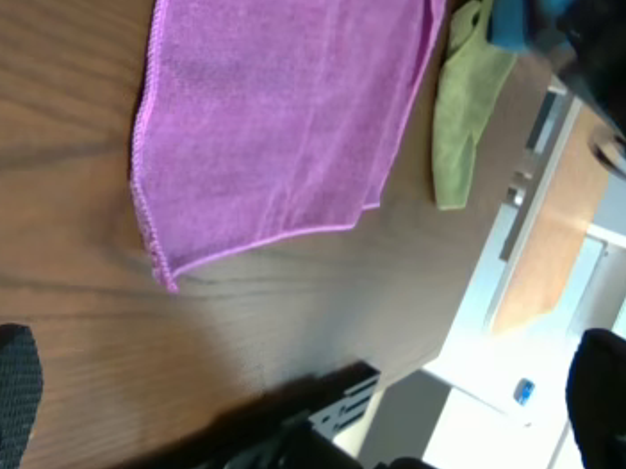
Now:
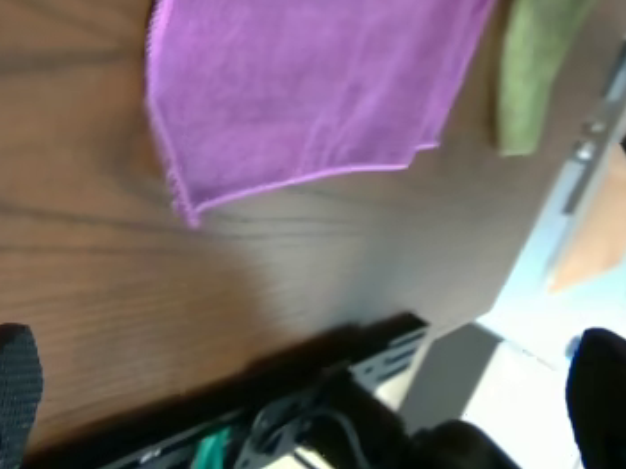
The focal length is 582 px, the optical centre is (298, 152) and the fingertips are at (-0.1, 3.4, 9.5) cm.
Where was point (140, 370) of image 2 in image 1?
[117, 428]
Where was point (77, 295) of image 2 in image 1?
[65, 357]
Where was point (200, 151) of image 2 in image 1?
[174, 223]
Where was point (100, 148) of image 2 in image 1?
[90, 226]
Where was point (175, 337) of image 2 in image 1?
[149, 395]
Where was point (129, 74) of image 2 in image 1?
[117, 161]
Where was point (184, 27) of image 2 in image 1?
[163, 119]
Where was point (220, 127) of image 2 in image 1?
[191, 201]
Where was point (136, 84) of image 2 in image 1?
[123, 170]
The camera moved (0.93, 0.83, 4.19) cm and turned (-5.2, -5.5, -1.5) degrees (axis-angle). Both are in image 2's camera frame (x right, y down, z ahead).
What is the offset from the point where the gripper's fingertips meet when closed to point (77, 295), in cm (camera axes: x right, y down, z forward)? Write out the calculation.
In image 1: (65, 357)
Lens distortion: small
Without the rotation = (65, 357) rotated by (5.2, 5.5, 1.5) degrees = (128, 289)
Parallax in x = 128 - 77 = 51 px
Pixels from centre = 128 - 298 = -170 px
Depth = (focal length × move right - pixels from centre × move ahead) / parallax = (582 × 0.93 - (-170) × 4.19) / 51 = (541.26 - (-712.3)) / 51 = 1253.56 / 51 = 24.6 cm
Right of the camera = (x - centre x) × depth / focal length = (77 - 298) × 24.6 / 582 = -9.3 cm
Down from the camera = (y - centre y) × depth / focal length = (295 - 152) × 24.6 / 582 = 6.0 cm
From the fingertips = (right, down, depth) - fingertips = (-9.3, 6.0, 24.6) - (-0.1, 3.4, 9.5) = (-9.2, 2.6, 15.1) cm
If I closed now, would that point be between the fingertips? no
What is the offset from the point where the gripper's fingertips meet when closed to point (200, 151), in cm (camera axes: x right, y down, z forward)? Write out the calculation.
In image 1: (174, 223)
Lens distortion: small
Without the rotation = (174, 223) rotated by (5.2, 5.5, 1.5) degrees = (231, 167)
Parallax in x = 231 - 200 = 31 px
Pixels from centre = 231 - 298 = -67 px
Depth = (focal length × move right - pixels from centre × move ahead) / parallax = (582 × 0.93 - (-67) × 4.19) / 31 = (541.26 - (-280.73)) / 31 = 821.99 / 31 = 26.5 cm
Right of the camera = (x - centre x) × depth / focal length = (200 - 298) × 26.5 / 582 = -4.5 cm
Down from the camera = (y - centre y) × depth / focal length = (151 - 152) × 26.5 / 582 = 0.0 cm
From the fingertips = (right, down, depth) - fingertips = (-4.5, 0.0, 26.5) - (-0.1, 3.4, 9.5) = (-4.4, -3.4, 17.0) cm
If I closed now, would that point be between the fingertips? no
